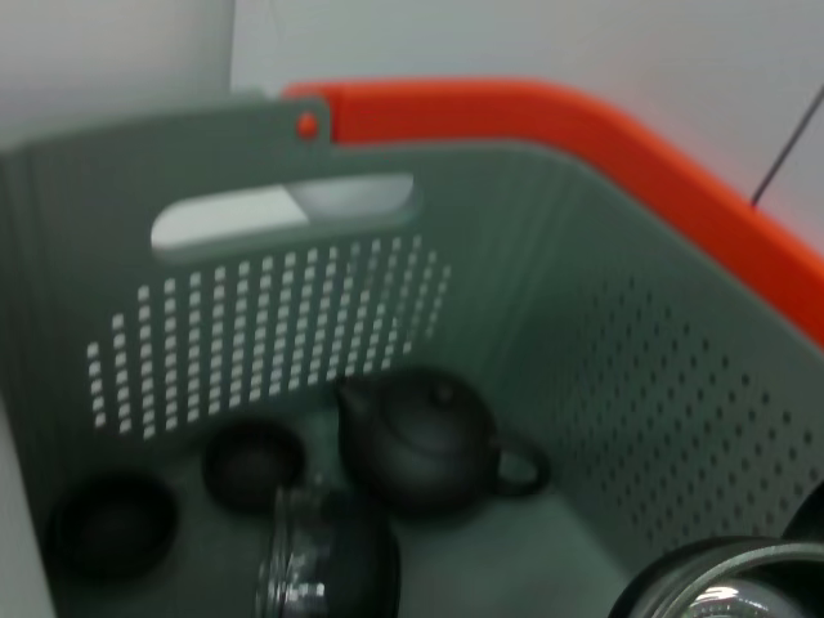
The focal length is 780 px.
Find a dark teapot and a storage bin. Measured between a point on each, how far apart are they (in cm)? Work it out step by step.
Dark teapot: pixel (421, 443), depth ≈ 36.9 cm
Storage bin: pixel (634, 318), depth ≈ 34.6 cm
Offset across the image ≈ 11.1 cm
Depth offset = 36.9 - 34.6 = 2.3 cm
Distance = √(offset across the image² + depth offset²) = √(11.1² + 2.3²) = 11.3 cm
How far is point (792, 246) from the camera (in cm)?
28.3
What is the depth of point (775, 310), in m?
0.291
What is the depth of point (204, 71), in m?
0.623
